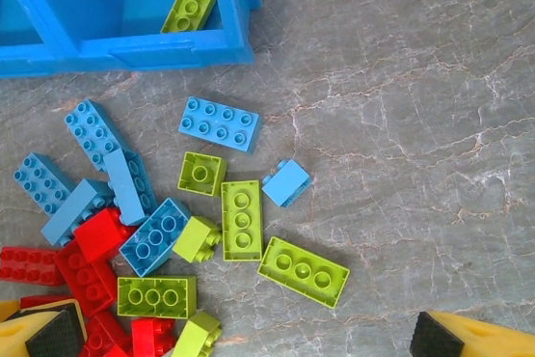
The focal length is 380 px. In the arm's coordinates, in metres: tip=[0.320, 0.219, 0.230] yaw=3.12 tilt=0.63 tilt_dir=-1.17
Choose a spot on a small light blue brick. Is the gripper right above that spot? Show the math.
Small light blue brick: at (216, 123)
Where the gripper would land: (319, 261)
Offset right in the picture ≈ -0.078 m
Offset up in the picture ≈ 0.111 m
Picture right, in the arm's axes = (cos(yaw), sin(yaw)) = (cos(3.12), sin(3.12)) = (-1.000, 0.022)
Picture up, in the arm's axes = (-sin(yaw), cos(yaw)) = (-0.022, -1.000)
Move = offset right × picture right + offset up × picture up = -0.078 × (-1.000, 0.022) + 0.111 × (-0.022, -1.000) = (0.076, -0.113) m
New position = tip + move = (0.320, 0.219) + (0.076, -0.113) = (0.396, 0.106) m
Distance to move = √(0.076² + (-0.113)²) = 0.136 m
Lined up (within 0.02 m)? 0.136 ≥ 0.02, so no
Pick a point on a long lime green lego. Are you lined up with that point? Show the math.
Long lime green lego: at (201, 332)
Where the gripper would land: (319, 261)
Offset right in the picture ≈ -0.086 m
Offset up in the picture ≈ -0.053 m
Picture right, in the arm's axes = (cos(yaw), sin(yaw)) = (cos(3.12), sin(3.12)) = (-1.000, 0.022)
Picture up, in the arm's axes = (-sin(yaw), cos(yaw)) = (-0.022, -1.000)
Move = offset right × picture right + offset up × picture up = -0.086 × (-1.000, 0.022) + (-0.053) × (-0.022, -1.000) = (0.087, 0.051) m
New position = tip + move = (0.320, 0.219) + (0.087, 0.051) = (0.407, 0.270) m
Distance to move = √(0.087² + 0.051²) = 0.101 m
Lined up (within 0.02 m)? 0.101 ≥ 0.02, so no
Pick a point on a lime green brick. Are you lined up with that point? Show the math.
Lime green brick: at (195, 1)
Where the gripper would land: (319, 261)
Offset right in the picture ≈ -0.099 m
Offset up in the picture ≈ 0.222 m
Picture right, in the arm's axes = (cos(yaw), sin(yaw)) = (cos(3.12), sin(3.12)) = (-1.000, 0.022)
Picture up, in the arm's axes = (-sin(yaw), cos(yaw)) = (-0.022, -1.000)
Move = offset right × picture right + offset up × picture up = -0.099 × (-1.000, 0.022) + 0.222 × (-0.022, -1.000) = (0.094, -0.224) m
New position = tip + move = (0.320, 0.219) + (0.094, -0.224) = (0.414, -0.005) m
Distance to move = √(0.094² + (-0.224)²) = 0.243 m
Lined up (within 0.02 m)? 0.243 ≥ 0.02, so no
